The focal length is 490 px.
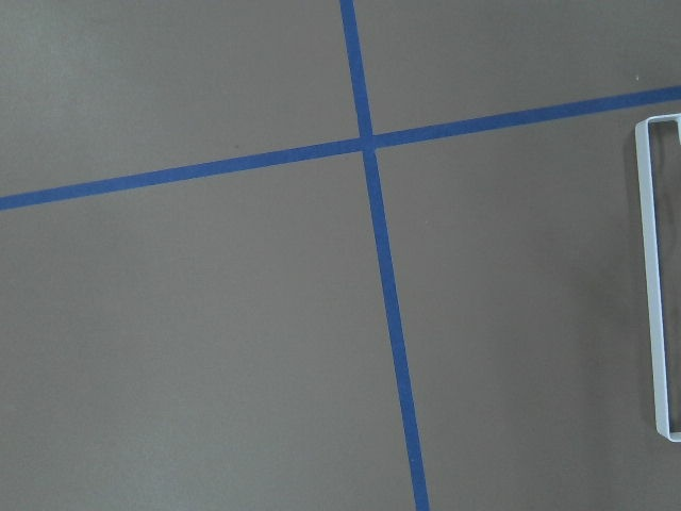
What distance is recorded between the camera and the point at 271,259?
378 millimetres

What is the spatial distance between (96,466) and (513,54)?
45.0 centimetres

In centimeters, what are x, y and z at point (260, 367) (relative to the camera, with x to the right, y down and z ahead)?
(-6.2, 8.5, 38.1)

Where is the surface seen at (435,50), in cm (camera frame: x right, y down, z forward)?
(7.1, -15.4, 36.8)

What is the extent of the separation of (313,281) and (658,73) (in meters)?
0.296

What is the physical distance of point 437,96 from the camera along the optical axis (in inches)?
14.51

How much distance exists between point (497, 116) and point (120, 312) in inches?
12.76

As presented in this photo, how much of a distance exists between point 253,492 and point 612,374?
28.5cm

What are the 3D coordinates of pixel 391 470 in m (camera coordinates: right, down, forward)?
(0.038, 0.162, 0.376)

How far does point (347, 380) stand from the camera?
37.7cm

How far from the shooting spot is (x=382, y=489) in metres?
0.376

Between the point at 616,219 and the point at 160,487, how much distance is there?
1.321 feet

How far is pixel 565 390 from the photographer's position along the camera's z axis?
0.367 metres

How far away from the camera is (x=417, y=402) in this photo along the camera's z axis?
37.4 centimetres

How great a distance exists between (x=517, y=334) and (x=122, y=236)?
31.1 cm

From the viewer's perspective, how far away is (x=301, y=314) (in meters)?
0.378

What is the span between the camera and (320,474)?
0.379m

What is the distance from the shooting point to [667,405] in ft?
1.174
